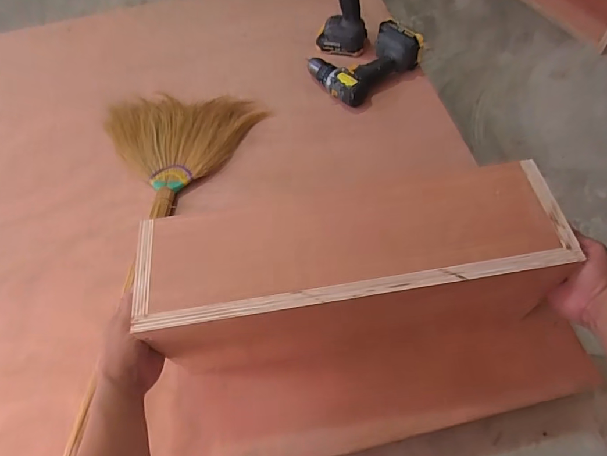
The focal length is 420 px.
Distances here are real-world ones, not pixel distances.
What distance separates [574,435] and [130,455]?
0.635m

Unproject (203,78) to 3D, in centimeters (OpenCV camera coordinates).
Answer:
(-24.6, -36.5, 102.3)

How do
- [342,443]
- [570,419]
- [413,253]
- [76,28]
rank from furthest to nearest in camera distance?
[76,28]
[570,419]
[342,443]
[413,253]

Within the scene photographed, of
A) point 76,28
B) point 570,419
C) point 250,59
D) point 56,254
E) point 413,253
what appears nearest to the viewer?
point 413,253

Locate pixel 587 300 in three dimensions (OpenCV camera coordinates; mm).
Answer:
(315, 81, 463)

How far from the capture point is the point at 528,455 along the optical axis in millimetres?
638

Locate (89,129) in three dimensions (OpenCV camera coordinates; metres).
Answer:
(-0.477, -0.219, 0.933)

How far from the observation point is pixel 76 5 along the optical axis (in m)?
1.480

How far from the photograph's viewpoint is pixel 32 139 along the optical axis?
92.8 cm

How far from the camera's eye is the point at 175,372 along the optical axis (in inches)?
25.63

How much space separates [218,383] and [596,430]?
589mm

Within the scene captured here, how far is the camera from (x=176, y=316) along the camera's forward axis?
47.5cm

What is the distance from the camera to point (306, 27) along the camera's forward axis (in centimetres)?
108.5

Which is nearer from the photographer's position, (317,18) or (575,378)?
(575,378)

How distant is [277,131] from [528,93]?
62.2 cm

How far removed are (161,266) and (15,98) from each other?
0.785 metres

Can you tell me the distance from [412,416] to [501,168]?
0.362m

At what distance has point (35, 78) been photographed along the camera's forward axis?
101.5 centimetres

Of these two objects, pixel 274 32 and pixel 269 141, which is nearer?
pixel 269 141

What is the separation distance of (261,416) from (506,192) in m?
0.453

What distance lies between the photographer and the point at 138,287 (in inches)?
19.57

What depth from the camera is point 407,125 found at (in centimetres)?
86.6

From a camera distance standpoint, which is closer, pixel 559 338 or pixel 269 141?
pixel 559 338
